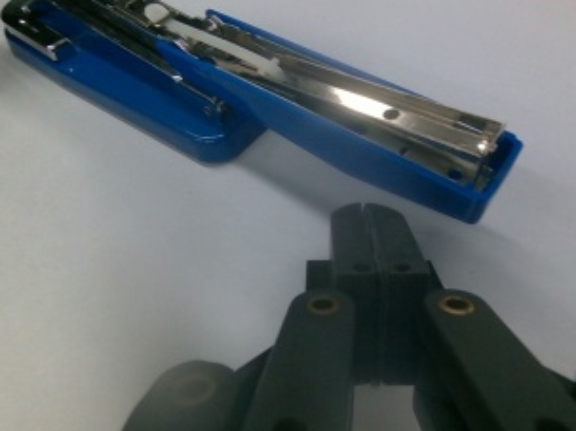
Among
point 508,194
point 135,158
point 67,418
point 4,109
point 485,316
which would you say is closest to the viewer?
point 485,316

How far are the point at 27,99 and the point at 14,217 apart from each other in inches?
2.37

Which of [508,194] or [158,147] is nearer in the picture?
[508,194]

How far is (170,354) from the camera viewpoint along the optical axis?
0.375 ft

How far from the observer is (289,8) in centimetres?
20.1

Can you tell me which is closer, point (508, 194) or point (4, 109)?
point (508, 194)

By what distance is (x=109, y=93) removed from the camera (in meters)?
0.162

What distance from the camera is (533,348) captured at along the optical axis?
0.341 feet

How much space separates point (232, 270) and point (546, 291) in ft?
0.300

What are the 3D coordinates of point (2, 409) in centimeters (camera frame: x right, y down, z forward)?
(-7.2, 4.9, 11.1)

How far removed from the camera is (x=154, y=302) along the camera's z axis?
12.3 cm

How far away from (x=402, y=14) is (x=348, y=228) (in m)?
0.147

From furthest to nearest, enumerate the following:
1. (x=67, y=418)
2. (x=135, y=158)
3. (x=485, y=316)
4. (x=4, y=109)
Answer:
(x=4, y=109), (x=135, y=158), (x=67, y=418), (x=485, y=316)

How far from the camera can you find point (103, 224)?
5.49 inches

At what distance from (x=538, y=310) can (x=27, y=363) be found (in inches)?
5.52

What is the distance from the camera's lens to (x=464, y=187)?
9.3 centimetres

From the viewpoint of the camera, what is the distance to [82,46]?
173 mm

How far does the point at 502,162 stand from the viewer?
96mm

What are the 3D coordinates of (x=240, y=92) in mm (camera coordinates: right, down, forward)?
(-14, -37, 126)

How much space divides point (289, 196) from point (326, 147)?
0.090 feet

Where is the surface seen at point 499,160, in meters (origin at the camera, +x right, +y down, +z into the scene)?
(0.053, -0.014, 0.099)

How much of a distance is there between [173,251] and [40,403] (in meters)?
0.050
